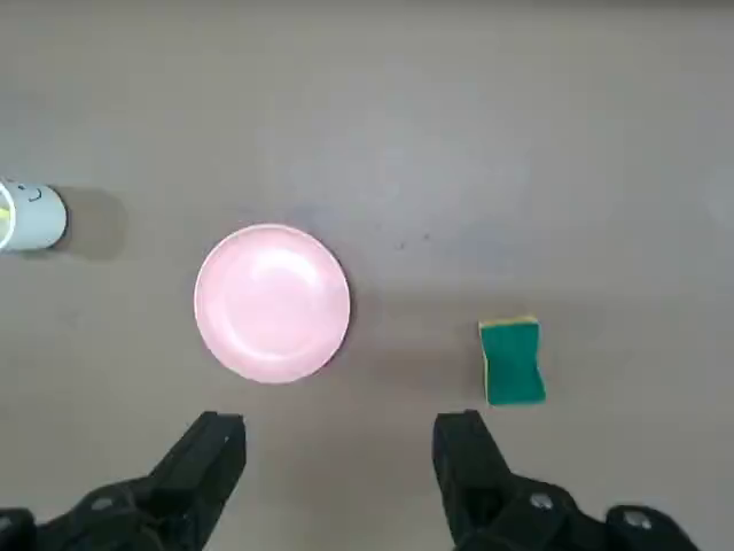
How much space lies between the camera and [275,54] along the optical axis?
54.0 centimetres

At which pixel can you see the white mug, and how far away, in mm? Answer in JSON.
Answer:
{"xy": [29, 214], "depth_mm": 529}

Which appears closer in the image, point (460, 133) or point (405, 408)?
point (460, 133)

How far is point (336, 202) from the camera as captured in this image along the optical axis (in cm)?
55.3

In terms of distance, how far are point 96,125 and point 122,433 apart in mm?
419

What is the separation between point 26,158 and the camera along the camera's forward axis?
1.928 feet

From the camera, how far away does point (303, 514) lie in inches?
23.79

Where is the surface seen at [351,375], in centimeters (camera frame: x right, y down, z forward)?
(-2.5, 12.4, 57.7)

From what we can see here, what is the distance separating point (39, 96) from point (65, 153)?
0.257 ft

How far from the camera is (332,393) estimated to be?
582 mm

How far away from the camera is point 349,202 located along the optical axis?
0.552 metres

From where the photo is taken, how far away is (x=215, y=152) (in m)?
0.561

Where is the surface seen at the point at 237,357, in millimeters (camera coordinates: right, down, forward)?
(-171, 100, 573)

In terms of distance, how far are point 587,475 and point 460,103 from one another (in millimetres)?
490

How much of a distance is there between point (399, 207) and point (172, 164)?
29.7 centimetres

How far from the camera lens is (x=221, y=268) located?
0.566 metres

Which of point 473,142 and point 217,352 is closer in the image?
point 473,142

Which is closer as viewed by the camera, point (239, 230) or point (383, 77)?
point (383, 77)
